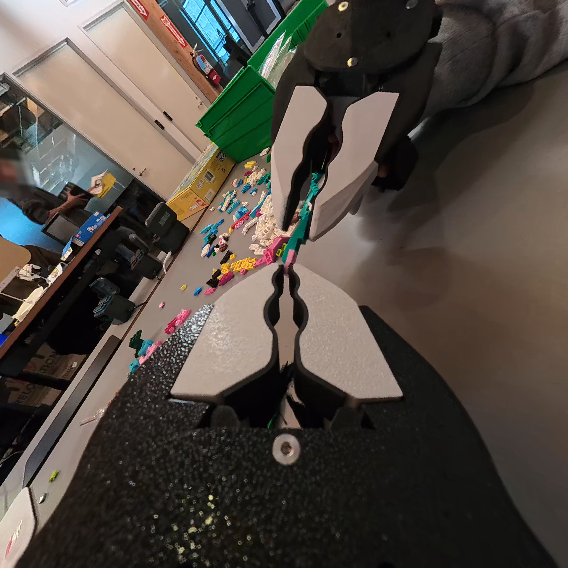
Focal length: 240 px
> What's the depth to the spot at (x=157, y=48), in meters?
3.909 m.
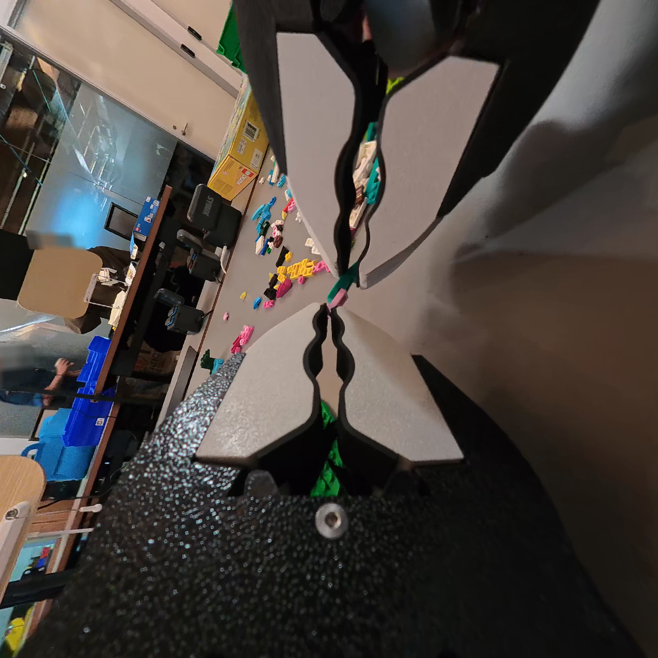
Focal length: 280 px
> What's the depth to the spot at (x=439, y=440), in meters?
0.068 m.
